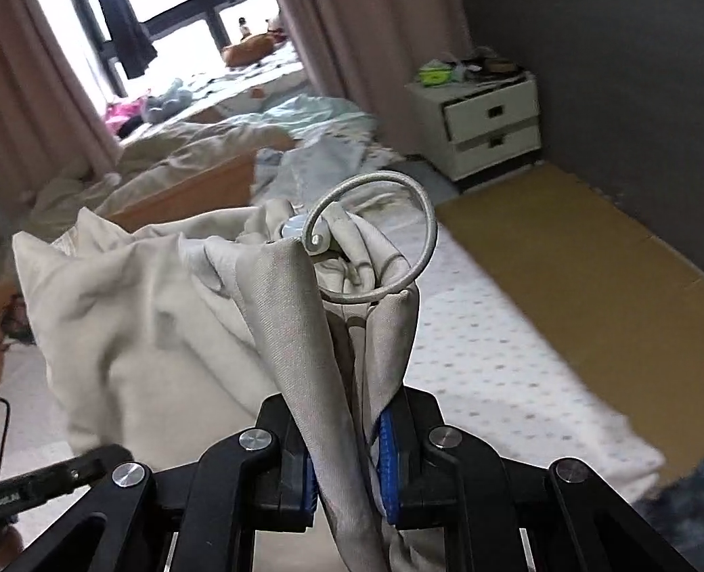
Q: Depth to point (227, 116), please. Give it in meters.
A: Roughly 1.679 meters
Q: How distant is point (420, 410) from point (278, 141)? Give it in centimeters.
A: Roughly 111.1 centimeters
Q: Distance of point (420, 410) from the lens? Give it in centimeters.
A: Roughly 9.5 centimeters
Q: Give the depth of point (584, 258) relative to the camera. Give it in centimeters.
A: Roughly 115.6 centimeters
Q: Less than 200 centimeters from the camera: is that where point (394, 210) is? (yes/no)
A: Yes
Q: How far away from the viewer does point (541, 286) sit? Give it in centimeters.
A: Roughly 114.9 centimeters
